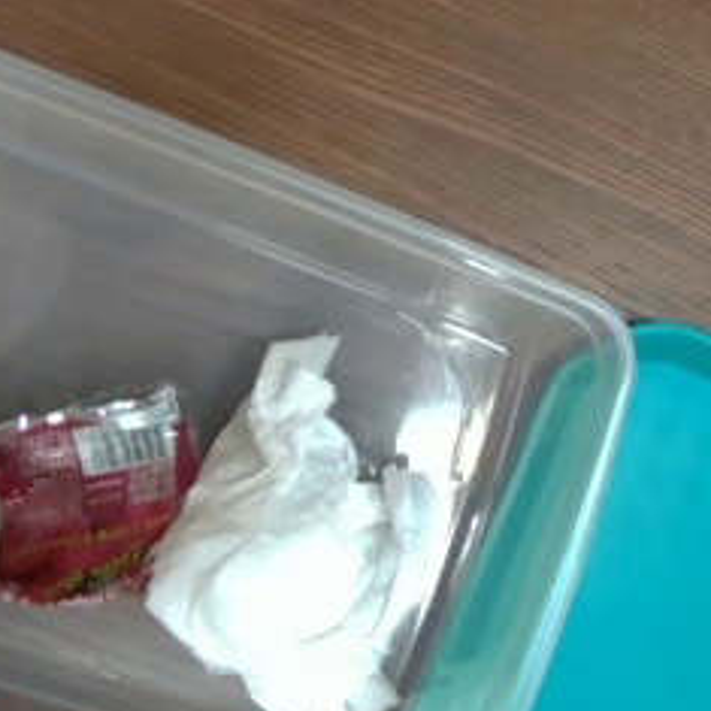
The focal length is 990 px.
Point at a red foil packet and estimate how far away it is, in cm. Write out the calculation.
Pixel: (68, 497)
Endpoints: (69, 409), (106, 593)
Size in the image = √((106 - 69)² + (593 - 409)²) = 188 px
Physical size ≈ 6.4 cm
Distance from the camera = focal length × physical size / size in the image = 990 × 6.4 / 188 = 33.7 cm
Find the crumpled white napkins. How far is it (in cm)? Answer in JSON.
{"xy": [291, 546], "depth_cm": 31.3}
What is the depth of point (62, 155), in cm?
34.6
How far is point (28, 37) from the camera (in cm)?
35.4
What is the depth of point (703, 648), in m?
0.383
